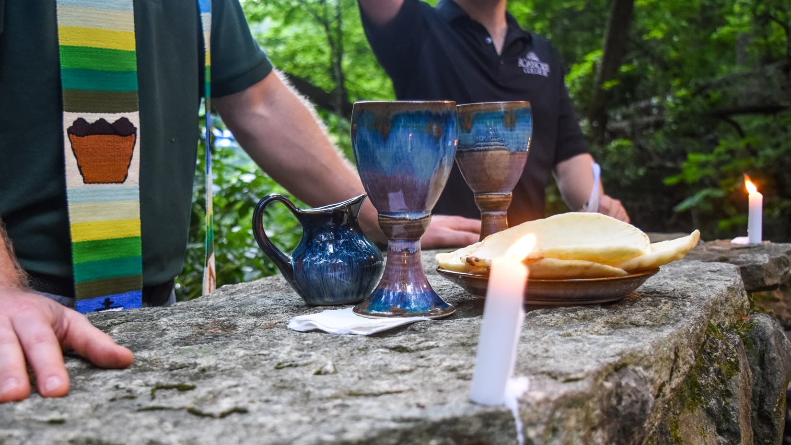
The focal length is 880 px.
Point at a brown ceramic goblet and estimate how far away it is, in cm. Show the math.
Pixel: (494, 156)
Endpoints: (487, 235), (495, 102)
Span in pixels = √((495 - 487)² + (235 - 102)²) = 133 px
True span ≈ 14.6 cm
Depth = focal length · true span / span in pixels = 880 · 14.6 / 133 = 96.6 cm
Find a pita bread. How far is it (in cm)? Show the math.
Pixel: (569, 239)
Endpoints: (469, 253), (646, 236)
Span in pixels = √((646 - 469)² + (253 - 236)²) = 178 px
True span ≈ 17.5 cm
Depth = focal length · true span / span in pixels = 880 · 17.5 / 178 = 86.5 cm
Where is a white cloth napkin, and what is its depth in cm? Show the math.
Pixel: (348, 322)
Endpoints: (289, 322), (427, 318)
Span in pixels = √((427 - 289)² + (322 - 318)²) = 138 px
True span ≈ 12.3 cm
Depth = focal length · true span / span in pixels = 880 · 12.3 / 138 = 78.4 cm
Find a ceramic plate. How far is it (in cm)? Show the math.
Pixel: (558, 288)
Endpoints: (436, 271), (658, 271)
Span in pixels = 658 - 436 = 222 px
True span ≈ 20.6 cm
Depth = focal length · true span / span in pixels = 880 · 20.6 / 222 = 81.7 cm
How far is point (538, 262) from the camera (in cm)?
78.8
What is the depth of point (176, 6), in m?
1.05
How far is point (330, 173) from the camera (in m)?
1.13
